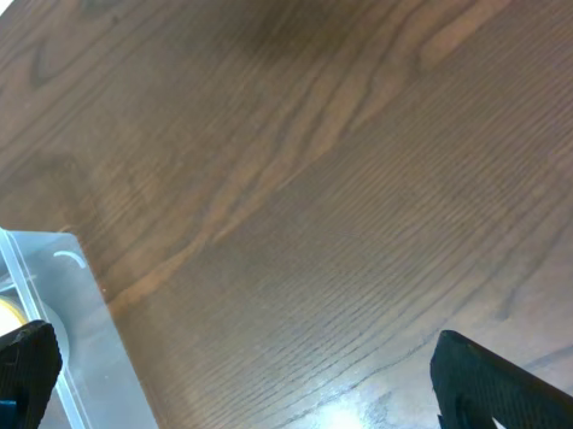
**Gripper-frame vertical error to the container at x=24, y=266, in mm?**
The up/down move of the end effector in its own frame that lines it up with the container at x=24, y=266 is 93 mm down.

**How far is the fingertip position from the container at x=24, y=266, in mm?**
The straight-line distance between the gripper tips and the container at x=24, y=266 is 271 mm.

